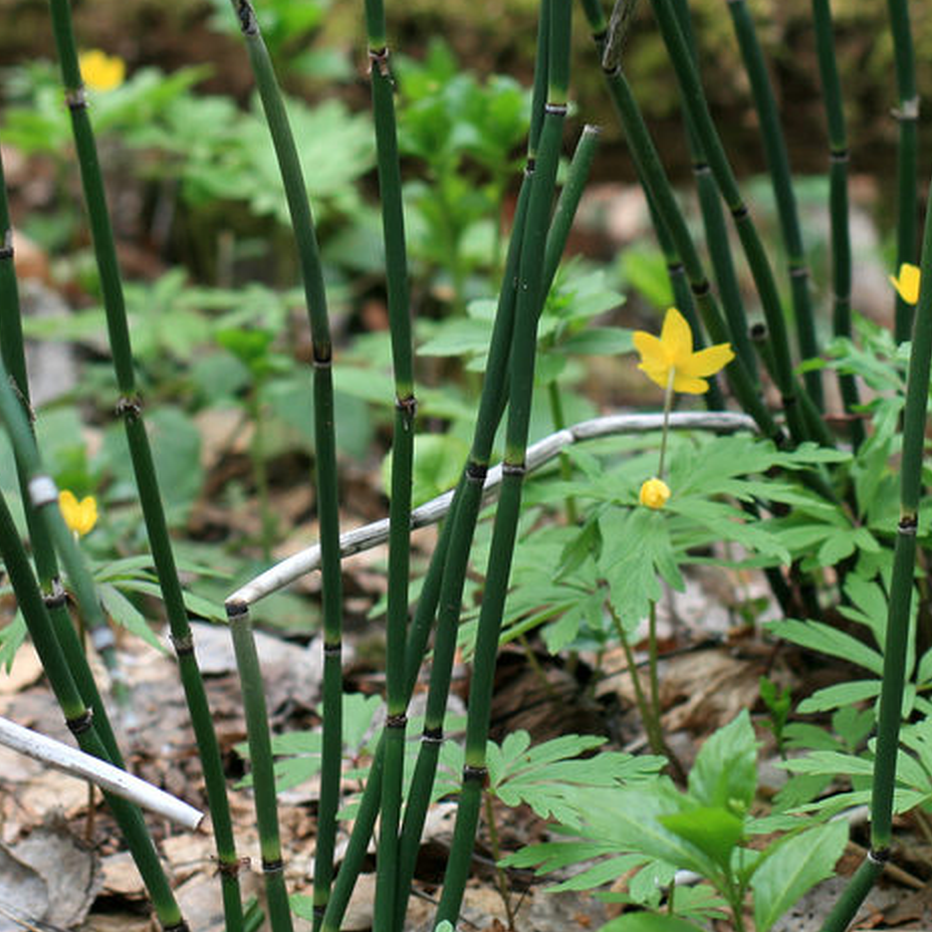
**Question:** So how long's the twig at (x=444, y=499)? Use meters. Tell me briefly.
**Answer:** From one end to the other, the twig at (x=444, y=499) is roughly 0.120 metres.

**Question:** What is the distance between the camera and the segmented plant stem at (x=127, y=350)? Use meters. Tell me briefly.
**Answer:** The distance between the lens and the segmented plant stem at (x=127, y=350) is 0.432 metres.

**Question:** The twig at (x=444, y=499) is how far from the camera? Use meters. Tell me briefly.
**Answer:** In this image, the depth of the twig at (x=444, y=499) is roughly 0.477 metres.

